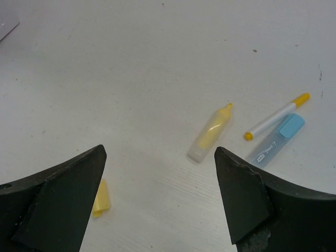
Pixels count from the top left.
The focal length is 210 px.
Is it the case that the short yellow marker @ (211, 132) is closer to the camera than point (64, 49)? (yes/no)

yes

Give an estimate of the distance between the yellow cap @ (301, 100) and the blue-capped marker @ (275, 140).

~8.5cm

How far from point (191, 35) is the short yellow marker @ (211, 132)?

~19.9cm

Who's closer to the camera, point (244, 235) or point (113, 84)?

point (244, 235)

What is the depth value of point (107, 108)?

~32.9cm

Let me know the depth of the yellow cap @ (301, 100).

~30.8cm

